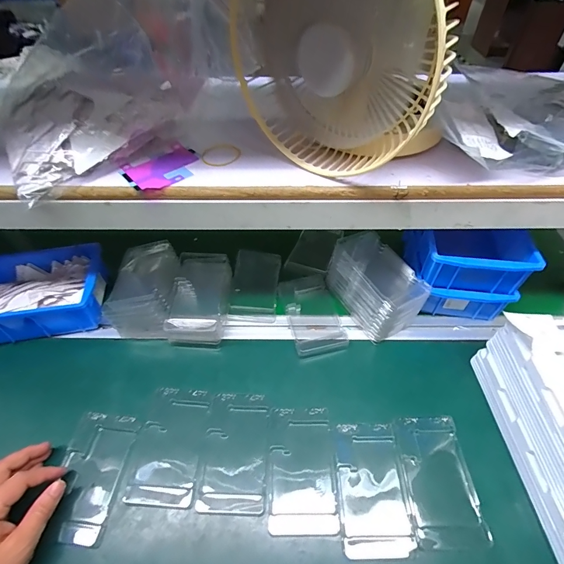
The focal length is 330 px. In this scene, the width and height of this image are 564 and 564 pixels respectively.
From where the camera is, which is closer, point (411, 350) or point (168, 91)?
point (168, 91)

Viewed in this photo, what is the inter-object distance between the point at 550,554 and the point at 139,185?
548mm

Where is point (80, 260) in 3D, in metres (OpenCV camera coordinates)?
(-0.306, -0.033, 0.508)

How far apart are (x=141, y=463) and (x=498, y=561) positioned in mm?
379

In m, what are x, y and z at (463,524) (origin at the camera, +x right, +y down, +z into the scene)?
(0.185, 0.247, 0.341)

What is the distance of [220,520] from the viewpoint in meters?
0.35

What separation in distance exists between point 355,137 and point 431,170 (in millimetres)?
89

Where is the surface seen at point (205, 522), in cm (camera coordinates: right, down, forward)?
(-8.0, 24.9, 34.7)

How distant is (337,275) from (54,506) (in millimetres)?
421

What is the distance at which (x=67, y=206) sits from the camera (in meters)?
0.34

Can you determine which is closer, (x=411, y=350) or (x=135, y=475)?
(x=135, y=475)

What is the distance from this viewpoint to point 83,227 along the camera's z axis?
36.5 centimetres

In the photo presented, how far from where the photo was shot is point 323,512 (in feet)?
1.15

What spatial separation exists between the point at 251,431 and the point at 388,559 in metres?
0.18

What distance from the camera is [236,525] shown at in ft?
1.13

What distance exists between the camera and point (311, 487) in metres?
0.36

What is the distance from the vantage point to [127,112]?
0.35 metres

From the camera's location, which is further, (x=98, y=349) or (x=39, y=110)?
(x=98, y=349)

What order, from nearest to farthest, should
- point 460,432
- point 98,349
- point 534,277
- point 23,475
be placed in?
point 23,475 → point 460,432 → point 98,349 → point 534,277

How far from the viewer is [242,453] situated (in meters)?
0.39

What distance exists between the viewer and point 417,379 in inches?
17.87

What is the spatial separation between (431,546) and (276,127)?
0.46 meters

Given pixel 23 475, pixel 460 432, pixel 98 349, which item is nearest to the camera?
pixel 23 475
